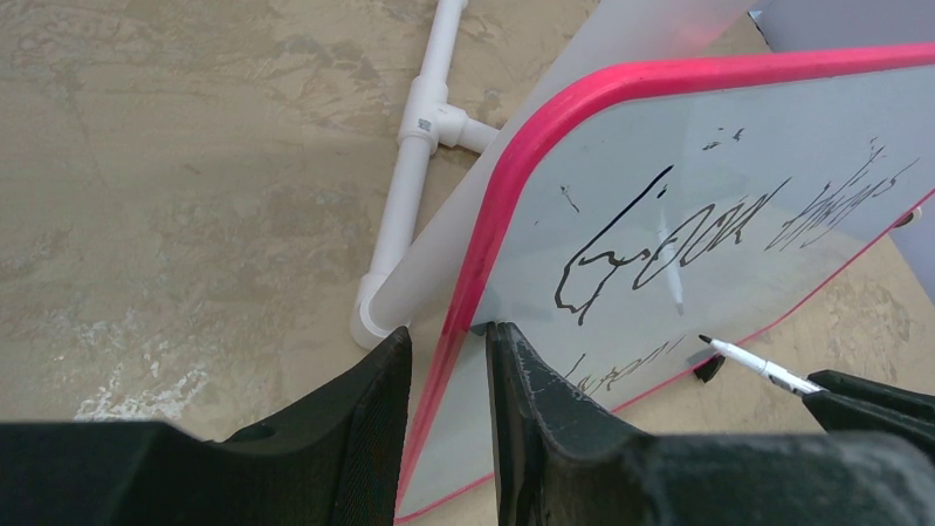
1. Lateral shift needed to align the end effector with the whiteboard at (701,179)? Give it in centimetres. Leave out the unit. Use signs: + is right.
7.2
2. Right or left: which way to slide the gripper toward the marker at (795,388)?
right
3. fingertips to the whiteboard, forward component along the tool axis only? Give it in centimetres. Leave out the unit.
3.2
